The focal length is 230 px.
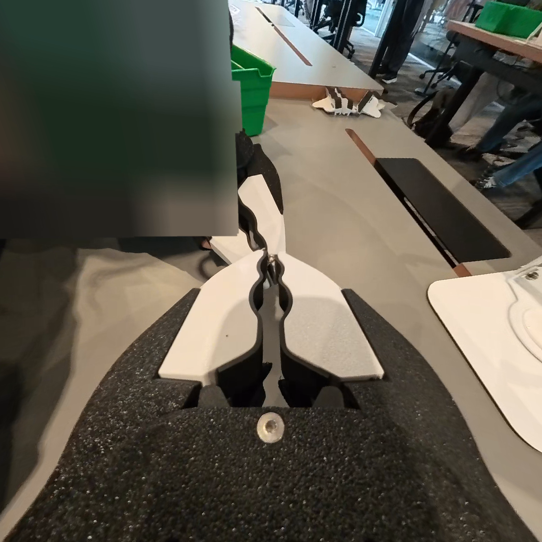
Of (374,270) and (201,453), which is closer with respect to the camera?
(201,453)

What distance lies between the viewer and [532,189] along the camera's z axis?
6.151ft

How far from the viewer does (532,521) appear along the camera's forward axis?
16.1 cm

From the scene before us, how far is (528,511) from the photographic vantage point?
164 millimetres

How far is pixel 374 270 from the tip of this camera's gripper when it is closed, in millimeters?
187

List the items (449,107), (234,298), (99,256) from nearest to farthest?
(234,298), (99,256), (449,107)

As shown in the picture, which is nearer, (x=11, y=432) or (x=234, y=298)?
(x=234, y=298)

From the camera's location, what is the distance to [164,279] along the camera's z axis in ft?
0.78

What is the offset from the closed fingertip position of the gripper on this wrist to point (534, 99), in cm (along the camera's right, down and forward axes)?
(156.5, -100.6, 120.6)

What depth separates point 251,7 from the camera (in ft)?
3.63

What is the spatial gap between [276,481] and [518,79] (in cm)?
202.7

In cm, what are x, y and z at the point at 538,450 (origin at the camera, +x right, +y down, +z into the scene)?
(21.7, 14.6, 18.5)

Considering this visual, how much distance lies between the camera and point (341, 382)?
0.06m

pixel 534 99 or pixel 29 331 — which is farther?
pixel 534 99

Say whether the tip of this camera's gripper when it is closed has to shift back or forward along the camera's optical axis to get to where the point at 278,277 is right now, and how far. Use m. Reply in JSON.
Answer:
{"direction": "back", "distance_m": 0.019}

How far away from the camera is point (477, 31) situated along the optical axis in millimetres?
1290

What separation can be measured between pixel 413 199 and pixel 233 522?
0.45 m

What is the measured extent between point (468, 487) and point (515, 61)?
2166 millimetres

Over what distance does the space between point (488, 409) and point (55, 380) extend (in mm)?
364

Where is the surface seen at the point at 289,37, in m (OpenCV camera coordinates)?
(0.066, -0.852, 0.829)

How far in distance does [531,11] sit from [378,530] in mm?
2264

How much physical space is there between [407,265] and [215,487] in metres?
0.31

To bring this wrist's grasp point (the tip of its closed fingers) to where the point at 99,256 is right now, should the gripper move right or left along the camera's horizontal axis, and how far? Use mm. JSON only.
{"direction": "left", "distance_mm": 185}

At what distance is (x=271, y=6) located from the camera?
1211 mm

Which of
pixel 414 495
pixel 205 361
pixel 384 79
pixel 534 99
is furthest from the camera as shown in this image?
pixel 384 79

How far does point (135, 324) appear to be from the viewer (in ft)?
0.69

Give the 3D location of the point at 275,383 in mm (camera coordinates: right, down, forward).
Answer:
(4, 96, 195)
